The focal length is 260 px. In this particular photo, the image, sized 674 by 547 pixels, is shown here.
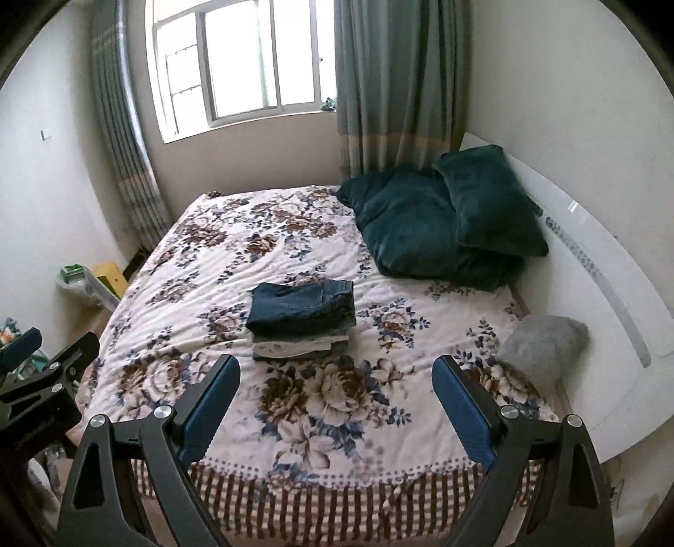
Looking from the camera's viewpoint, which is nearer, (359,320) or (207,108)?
(359,320)

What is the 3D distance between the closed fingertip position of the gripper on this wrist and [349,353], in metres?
0.67

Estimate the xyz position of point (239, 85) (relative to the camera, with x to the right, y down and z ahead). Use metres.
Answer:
(-0.729, -1.532, 1.455)

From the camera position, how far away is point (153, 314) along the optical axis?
0.89 metres

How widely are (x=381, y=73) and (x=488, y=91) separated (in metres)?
0.68

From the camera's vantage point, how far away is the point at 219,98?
1508 mm

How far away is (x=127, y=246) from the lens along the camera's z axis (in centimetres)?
184.6

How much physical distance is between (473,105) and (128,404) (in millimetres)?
2360

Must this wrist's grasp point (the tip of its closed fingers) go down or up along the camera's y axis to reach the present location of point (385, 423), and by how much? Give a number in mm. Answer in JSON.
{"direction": "down", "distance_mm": 327}

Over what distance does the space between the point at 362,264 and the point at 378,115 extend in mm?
1098

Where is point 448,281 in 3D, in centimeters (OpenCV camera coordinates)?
(46.0, -1.6, 98.2)

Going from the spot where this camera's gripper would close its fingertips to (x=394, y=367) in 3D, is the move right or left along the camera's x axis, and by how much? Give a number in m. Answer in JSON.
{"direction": "right", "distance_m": 0.175}

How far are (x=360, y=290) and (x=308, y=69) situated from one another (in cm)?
167.0

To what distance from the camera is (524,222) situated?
766mm

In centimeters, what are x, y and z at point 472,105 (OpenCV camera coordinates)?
(92.4, -120.4, 125.0)

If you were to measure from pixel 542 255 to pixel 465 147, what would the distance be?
3.360 feet

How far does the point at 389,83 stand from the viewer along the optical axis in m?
1.25

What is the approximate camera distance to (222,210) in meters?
1.50

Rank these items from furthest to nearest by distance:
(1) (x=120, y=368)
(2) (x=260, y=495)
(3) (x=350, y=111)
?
(3) (x=350, y=111) → (1) (x=120, y=368) → (2) (x=260, y=495)

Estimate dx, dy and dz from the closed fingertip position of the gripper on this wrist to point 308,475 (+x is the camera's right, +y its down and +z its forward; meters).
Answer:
(-0.066, 0.430, 0.381)

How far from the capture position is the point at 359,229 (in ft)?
4.09

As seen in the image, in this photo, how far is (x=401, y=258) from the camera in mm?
933

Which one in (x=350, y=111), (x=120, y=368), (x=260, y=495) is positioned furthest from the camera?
(x=350, y=111)

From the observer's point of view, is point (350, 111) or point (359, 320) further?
point (350, 111)

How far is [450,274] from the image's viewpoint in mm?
941

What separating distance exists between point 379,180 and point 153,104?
1.88 metres

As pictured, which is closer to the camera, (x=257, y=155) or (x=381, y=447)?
(x=381, y=447)
